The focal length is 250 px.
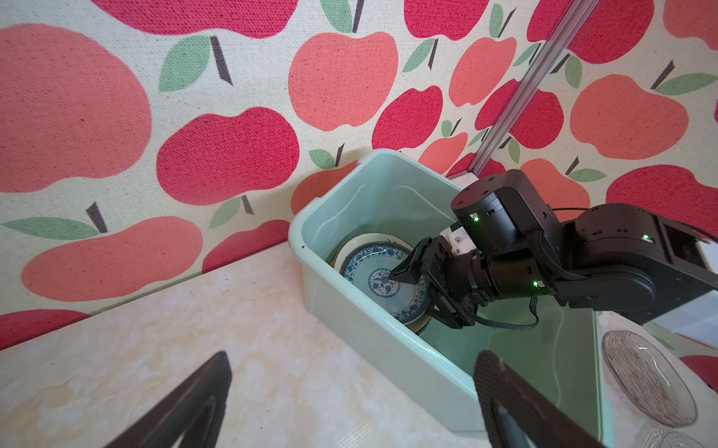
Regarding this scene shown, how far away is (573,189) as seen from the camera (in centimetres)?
63.4

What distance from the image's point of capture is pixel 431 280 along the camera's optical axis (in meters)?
0.303

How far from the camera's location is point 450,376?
226 mm

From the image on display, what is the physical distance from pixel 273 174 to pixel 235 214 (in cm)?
8.9

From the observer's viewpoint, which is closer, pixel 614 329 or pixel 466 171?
pixel 614 329

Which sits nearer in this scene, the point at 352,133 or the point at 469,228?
the point at 469,228

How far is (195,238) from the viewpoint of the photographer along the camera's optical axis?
396 millimetres

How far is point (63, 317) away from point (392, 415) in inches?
19.06

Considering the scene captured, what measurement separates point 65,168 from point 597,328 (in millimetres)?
590

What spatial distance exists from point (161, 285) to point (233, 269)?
0.369 ft

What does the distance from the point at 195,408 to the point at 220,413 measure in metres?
0.018

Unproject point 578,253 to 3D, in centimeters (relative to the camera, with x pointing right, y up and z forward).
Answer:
(18.0, -2.5, 19.9)

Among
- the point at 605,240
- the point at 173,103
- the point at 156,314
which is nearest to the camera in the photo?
the point at 605,240

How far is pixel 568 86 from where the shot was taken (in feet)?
1.925

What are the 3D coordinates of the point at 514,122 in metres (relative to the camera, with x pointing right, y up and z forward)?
(0.449, 0.254, 0.699)

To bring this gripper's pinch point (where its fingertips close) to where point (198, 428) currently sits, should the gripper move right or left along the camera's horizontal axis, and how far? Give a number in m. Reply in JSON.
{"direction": "left", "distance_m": 0.048}

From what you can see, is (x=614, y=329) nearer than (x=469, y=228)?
No

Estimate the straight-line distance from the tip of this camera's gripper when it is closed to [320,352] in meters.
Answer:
0.335

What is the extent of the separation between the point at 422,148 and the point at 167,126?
0.498 m

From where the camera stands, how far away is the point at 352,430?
1.119ft

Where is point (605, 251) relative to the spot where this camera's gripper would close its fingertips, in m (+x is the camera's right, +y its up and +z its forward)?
(0.184, 0.029, 0.087)

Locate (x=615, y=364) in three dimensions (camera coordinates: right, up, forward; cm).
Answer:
(49.9, -25.9, 47.6)

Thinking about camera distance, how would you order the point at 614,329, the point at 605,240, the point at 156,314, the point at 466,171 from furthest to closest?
1. the point at 466,171
2. the point at 614,329
3. the point at 156,314
4. the point at 605,240

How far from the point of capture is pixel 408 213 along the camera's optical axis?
1.523ft

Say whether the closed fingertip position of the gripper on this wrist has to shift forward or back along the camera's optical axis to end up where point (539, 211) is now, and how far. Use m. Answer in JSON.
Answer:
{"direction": "forward", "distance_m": 0.118}

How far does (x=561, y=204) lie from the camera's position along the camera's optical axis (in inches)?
26.14

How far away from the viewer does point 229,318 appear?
15.60 inches
